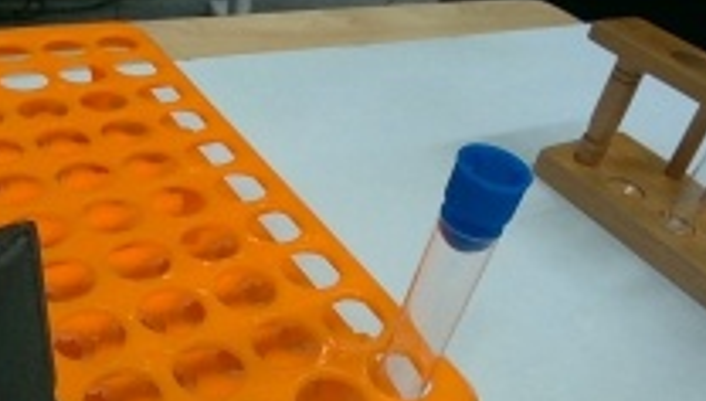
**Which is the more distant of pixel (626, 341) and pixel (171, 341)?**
Farther: pixel (626, 341)

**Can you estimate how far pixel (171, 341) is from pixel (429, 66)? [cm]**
~32.9 centimetres

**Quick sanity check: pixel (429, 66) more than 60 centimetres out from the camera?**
nope

